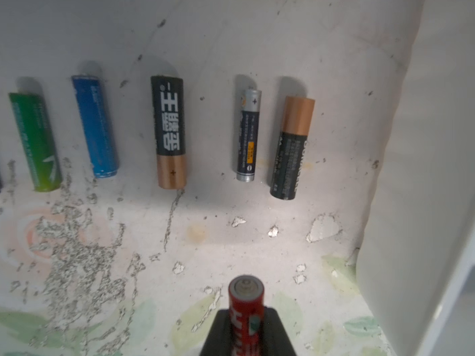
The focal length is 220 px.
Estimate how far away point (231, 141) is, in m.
0.12
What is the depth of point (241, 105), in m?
0.12
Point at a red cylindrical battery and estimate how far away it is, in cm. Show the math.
Pixel: (245, 287)
Edge pixels: (231, 322), (261, 322)
Size in pixels = 261 - 231 = 30 px
True size: about 1.1 cm
Distance = focal length * true size / size in pixels = 220 * 1.1 / 30 = 8.1 cm
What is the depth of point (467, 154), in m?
0.07
